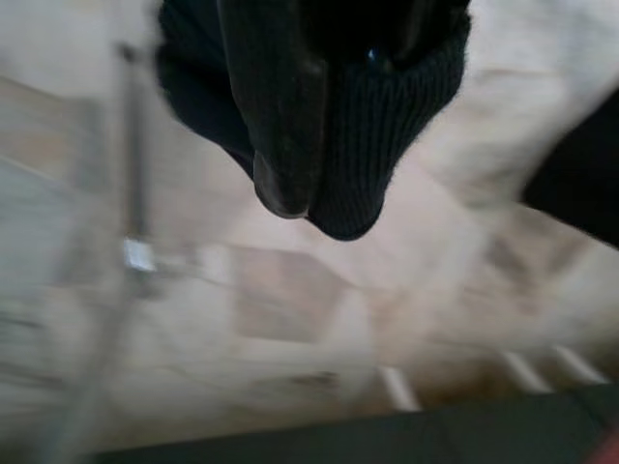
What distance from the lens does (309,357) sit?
96.4cm

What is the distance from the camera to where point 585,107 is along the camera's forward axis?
0.833 m

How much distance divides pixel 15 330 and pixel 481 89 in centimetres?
103.4

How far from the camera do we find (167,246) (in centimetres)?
75.5

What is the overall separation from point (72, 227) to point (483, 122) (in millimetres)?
830

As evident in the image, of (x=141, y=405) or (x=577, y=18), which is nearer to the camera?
(x=577, y=18)

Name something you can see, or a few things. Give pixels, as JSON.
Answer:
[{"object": "soft black knitted cloth", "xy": [387, 116]}]

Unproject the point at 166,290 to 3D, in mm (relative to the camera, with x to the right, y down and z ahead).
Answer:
(-290, 112, 790)

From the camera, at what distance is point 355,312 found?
934mm

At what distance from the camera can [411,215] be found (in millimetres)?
845

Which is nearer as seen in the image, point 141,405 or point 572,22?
point 572,22

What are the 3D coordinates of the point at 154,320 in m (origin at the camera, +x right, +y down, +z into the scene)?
(-0.324, 0.178, 0.810)

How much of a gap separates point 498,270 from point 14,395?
1.140 m

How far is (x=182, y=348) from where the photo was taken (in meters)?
0.855

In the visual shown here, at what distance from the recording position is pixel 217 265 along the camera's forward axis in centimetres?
79.4

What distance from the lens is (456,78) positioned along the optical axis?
78mm

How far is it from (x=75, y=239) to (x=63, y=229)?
0.027 metres
